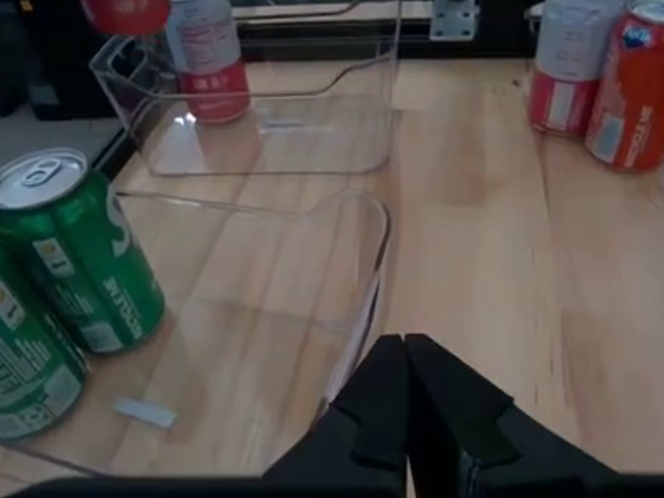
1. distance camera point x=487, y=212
It's roughly 42.9 cm from the lens.
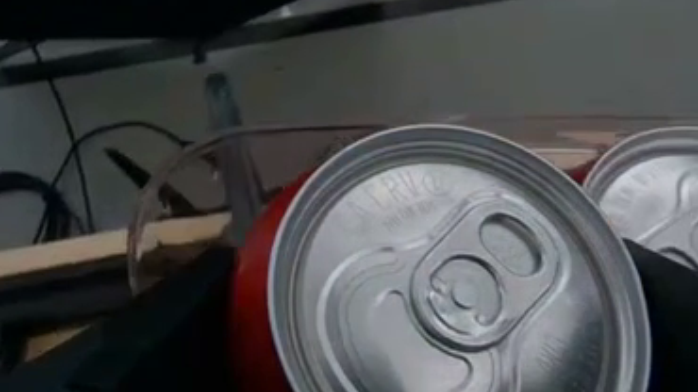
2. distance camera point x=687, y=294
It's roughly 8.2 cm from the lens.
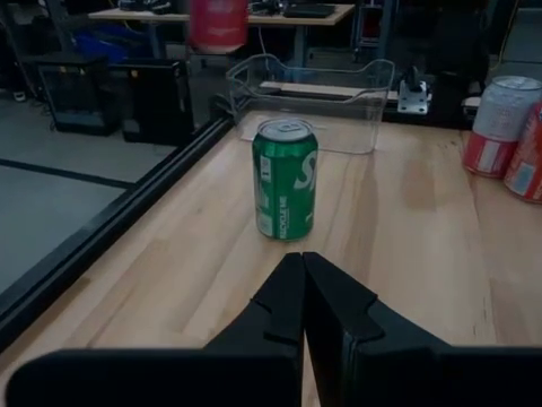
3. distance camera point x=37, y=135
It's roughly 281.6 cm from the lens.
